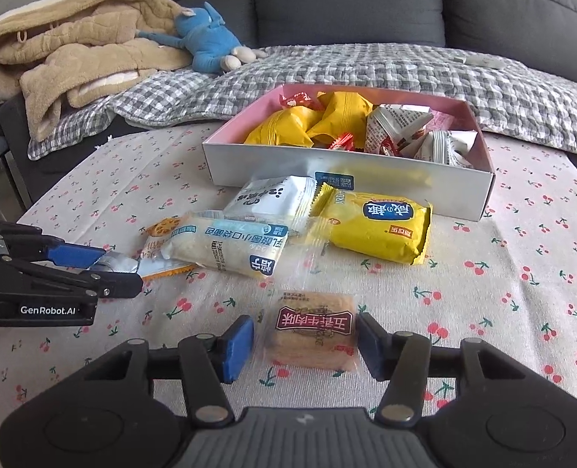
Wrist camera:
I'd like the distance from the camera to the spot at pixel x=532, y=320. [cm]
14.4 cm
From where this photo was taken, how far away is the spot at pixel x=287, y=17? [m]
0.774 m
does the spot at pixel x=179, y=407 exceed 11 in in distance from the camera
no
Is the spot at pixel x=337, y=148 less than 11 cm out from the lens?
no
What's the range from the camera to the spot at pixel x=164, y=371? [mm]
83 mm
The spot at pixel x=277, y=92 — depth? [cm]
39.8 cm
